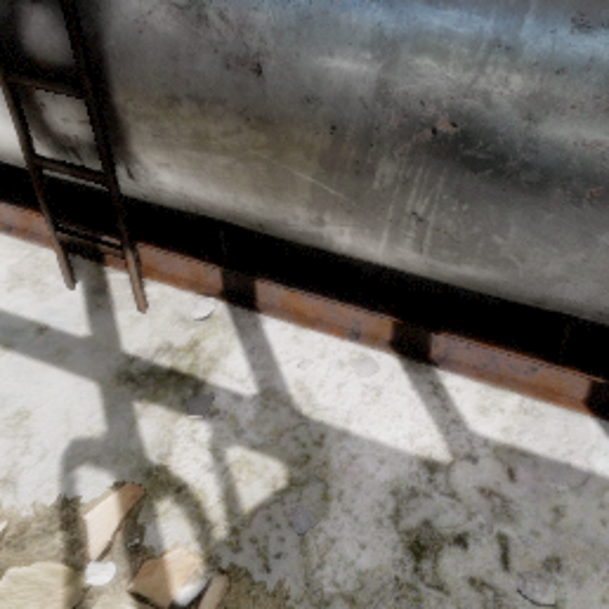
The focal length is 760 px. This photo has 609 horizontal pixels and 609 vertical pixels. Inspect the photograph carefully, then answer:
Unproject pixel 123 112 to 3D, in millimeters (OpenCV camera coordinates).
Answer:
(-1017, -1101, 4163)

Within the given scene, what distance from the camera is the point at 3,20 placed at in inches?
160

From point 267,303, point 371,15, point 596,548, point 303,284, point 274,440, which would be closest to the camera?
point 371,15

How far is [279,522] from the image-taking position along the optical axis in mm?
4589

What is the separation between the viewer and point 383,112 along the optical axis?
346 centimetres

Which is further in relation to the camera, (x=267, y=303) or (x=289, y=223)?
(x=267, y=303)

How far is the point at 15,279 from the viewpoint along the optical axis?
593cm

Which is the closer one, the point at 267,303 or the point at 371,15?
the point at 371,15

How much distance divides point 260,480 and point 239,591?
0.62 metres

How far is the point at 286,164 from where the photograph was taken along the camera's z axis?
3951 millimetres

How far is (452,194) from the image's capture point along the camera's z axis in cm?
364

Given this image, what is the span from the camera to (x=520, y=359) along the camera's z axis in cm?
493

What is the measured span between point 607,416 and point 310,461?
1.85m

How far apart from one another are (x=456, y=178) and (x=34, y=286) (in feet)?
11.9

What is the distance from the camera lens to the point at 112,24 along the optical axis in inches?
150

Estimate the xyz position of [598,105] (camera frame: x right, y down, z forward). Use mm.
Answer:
(1247, -849, 3048)

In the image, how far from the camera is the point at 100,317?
5.64 metres

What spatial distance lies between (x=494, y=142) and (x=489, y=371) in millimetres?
2153

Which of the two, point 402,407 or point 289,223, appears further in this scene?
point 402,407

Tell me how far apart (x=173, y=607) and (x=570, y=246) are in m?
2.71

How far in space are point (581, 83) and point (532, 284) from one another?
4.19 feet

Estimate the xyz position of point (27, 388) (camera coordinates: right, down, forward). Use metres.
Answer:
(-1.81, 0.48, 5.27)

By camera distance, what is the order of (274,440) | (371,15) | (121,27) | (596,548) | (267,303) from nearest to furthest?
(371,15) → (121,27) → (596,548) → (274,440) → (267,303)
